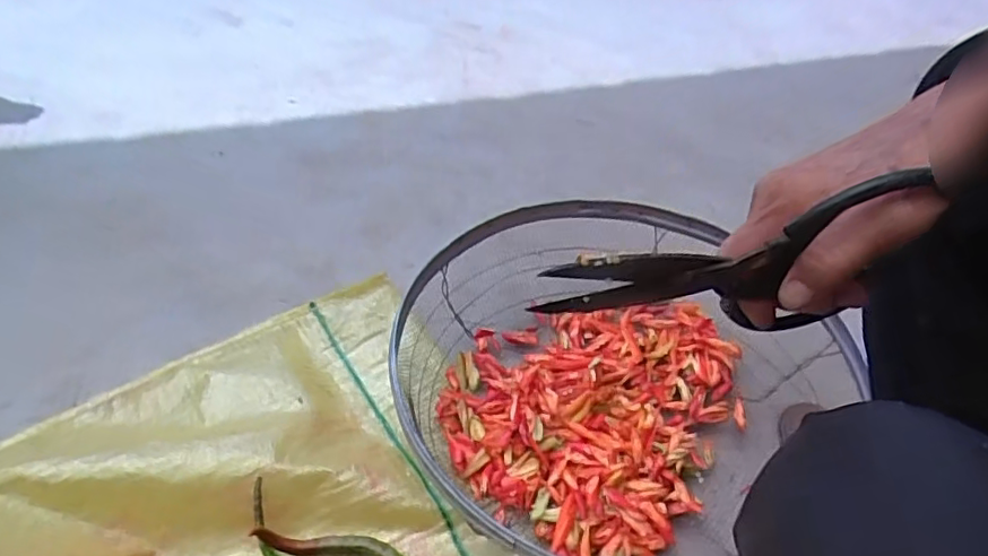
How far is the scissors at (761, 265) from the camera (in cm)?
30.5
